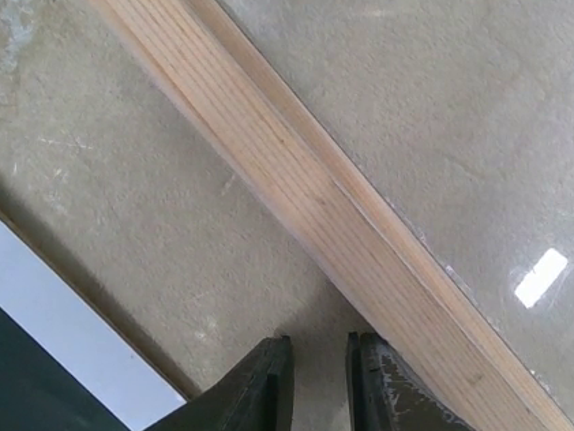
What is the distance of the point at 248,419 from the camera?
9.0 cm

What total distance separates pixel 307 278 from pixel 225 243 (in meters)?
0.022

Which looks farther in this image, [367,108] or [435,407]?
[367,108]

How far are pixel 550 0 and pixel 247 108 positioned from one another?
0.074 m

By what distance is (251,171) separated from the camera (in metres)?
0.133

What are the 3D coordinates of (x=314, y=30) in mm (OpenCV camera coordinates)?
(7, -42, 135)

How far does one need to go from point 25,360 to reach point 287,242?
0.234 ft

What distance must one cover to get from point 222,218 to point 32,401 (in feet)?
0.222

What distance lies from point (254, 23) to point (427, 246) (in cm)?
6.6

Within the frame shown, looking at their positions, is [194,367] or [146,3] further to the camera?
[194,367]

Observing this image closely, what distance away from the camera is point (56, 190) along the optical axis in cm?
14.5

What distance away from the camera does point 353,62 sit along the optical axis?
0.447 ft

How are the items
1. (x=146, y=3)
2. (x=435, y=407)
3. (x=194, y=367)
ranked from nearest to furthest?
(x=435, y=407)
(x=146, y=3)
(x=194, y=367)

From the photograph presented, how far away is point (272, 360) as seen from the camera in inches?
4.72

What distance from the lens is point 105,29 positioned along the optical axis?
138 millimetres

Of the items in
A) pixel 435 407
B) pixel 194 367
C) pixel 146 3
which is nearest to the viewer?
pixel 435 407

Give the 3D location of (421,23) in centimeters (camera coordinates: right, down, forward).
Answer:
(3.1, -4.4, 13.4)

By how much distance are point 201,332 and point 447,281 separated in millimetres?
63

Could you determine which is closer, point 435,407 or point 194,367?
point 435,407

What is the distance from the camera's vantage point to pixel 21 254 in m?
0.145

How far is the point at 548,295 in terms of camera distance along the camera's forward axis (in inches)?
5.65

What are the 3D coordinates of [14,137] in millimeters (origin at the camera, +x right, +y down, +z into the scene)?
(-62, -18, 143)

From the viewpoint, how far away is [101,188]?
0.144 metres
